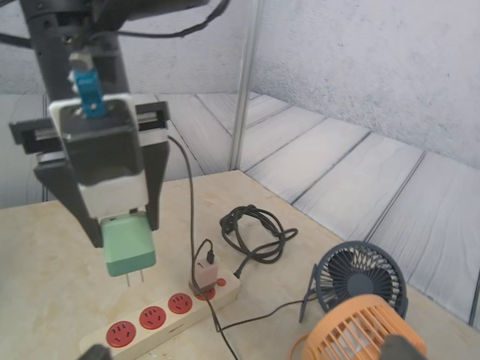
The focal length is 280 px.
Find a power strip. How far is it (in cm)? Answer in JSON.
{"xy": [166, 328], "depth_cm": 37.2}
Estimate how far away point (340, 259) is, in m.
0.419
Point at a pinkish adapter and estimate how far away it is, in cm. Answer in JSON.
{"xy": [206, 274], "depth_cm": 41.6}
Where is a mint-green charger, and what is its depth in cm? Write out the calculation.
Position in the image: (128, 246)
Endpoints: (103, 248), (152, 236)
Size in pixels = √((152 - 103)² + (248 - 236)²) = 50 px
Actual size ≈ 3.9 cm
Depth = focal length · actual size / size in pixels = 280 · 3.9 / 50 = 21.8 cm
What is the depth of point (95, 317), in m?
0.395
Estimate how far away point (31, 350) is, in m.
0.346
